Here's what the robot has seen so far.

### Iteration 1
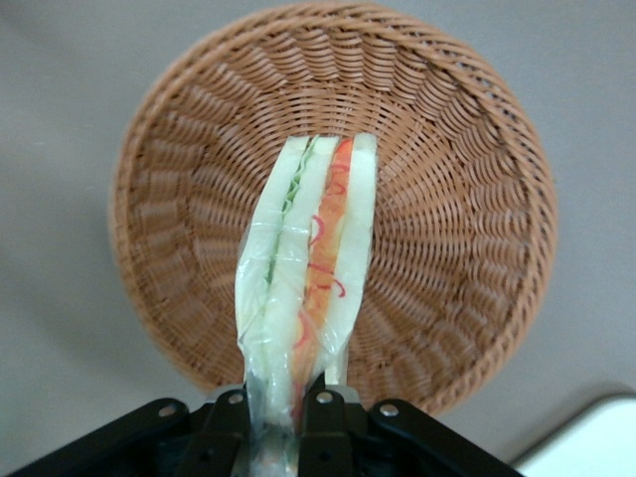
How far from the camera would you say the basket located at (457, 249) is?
Roughly 11.3 inches.
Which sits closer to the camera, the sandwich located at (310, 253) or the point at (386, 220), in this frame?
The sandwich located at (310, 253), by the look of it.

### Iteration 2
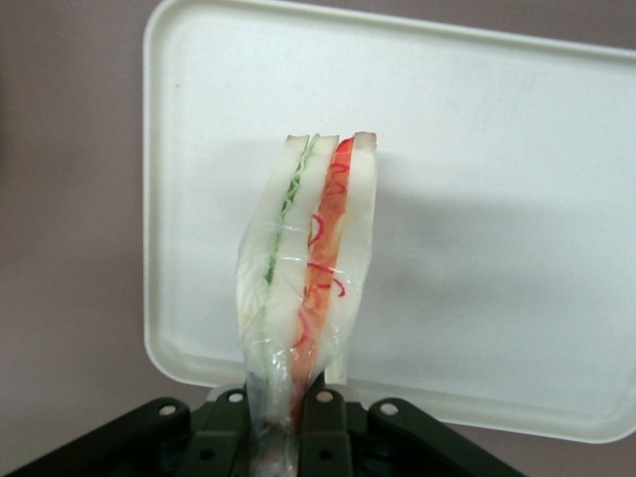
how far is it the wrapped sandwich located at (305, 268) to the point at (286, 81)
5.9 inches
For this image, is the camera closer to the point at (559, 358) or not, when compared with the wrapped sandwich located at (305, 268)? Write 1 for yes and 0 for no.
0
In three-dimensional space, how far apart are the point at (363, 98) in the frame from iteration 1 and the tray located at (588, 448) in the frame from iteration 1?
roughly 13.6 inches
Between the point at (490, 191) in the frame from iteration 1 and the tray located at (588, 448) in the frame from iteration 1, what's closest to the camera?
The point at (490, 191) in the frame from iteration 1, it seems.

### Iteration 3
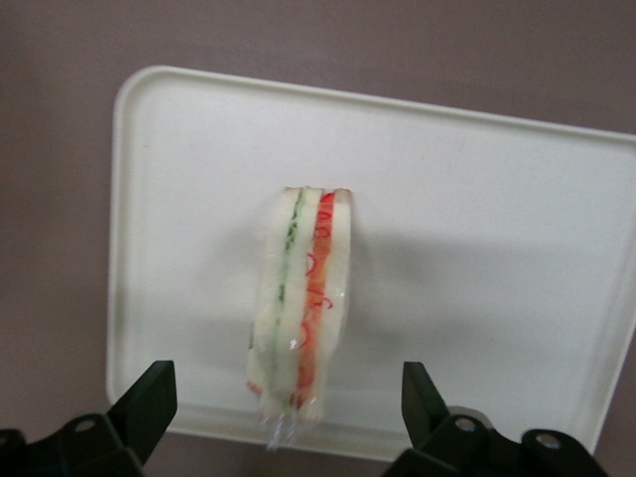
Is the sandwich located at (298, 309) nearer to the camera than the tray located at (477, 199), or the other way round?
That's the sandwich.
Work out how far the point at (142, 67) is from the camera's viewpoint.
Maybe 10.2 inches.
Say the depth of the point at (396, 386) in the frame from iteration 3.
Its depth is about 11.9 inches.
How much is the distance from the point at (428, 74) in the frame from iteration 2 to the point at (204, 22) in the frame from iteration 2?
About 5.5 inches.
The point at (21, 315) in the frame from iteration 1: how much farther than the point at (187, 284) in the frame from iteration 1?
Something like 2.1 inches.
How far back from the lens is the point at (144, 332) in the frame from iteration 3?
Somewhere near 11.7 inches.
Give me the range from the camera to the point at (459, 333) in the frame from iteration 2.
Maybe 11.2 inches.
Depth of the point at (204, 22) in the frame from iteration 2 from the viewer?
That's 9.1 inches.
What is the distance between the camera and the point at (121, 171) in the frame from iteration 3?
10.6 inches.
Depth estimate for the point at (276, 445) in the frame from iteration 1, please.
Close to 4.7 inches.
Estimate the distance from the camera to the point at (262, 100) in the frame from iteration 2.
9.6 inches.
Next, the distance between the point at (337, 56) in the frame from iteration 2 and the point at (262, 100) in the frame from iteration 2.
Roughly 2.1 inches in a straight line.
